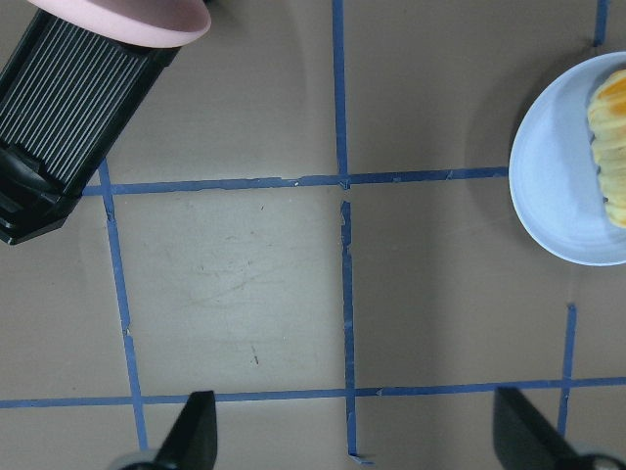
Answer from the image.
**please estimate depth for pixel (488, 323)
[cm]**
48.9

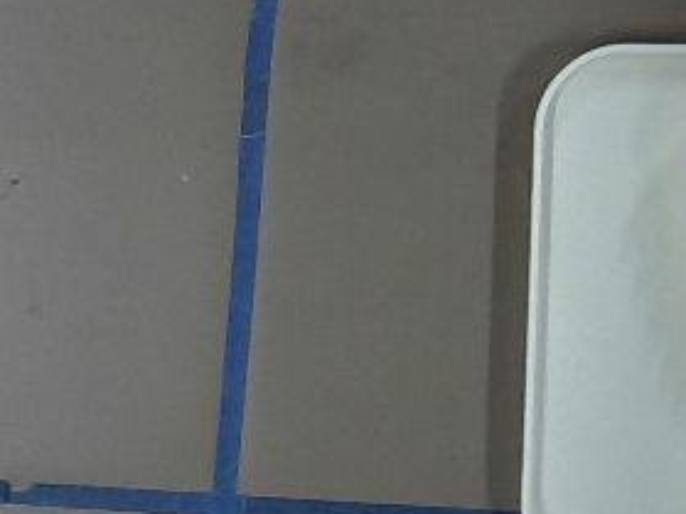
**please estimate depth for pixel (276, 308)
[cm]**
47.0

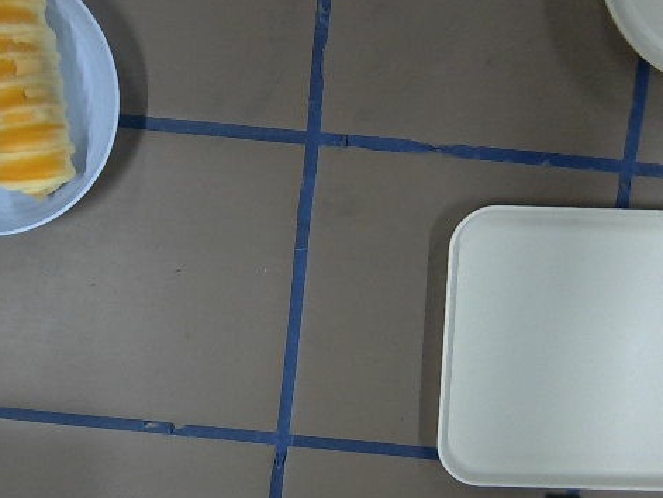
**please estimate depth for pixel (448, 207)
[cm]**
50.5

